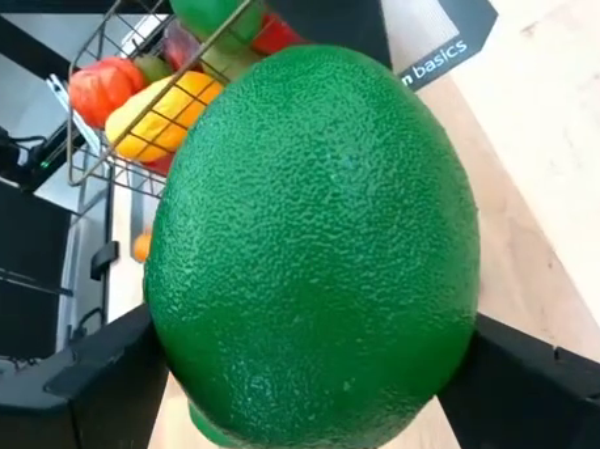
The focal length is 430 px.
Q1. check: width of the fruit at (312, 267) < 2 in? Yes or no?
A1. No.

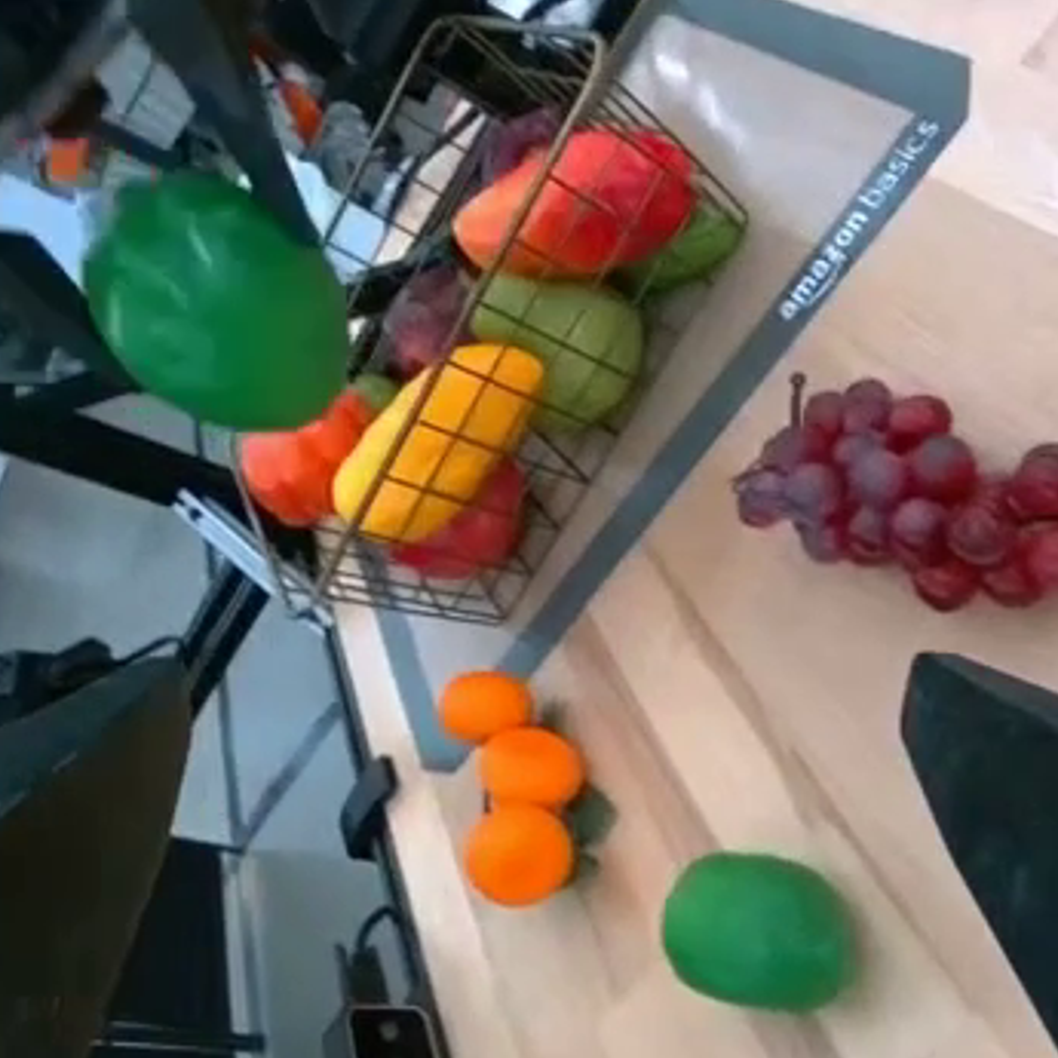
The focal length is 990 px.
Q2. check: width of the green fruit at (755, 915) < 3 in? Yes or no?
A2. Yes.

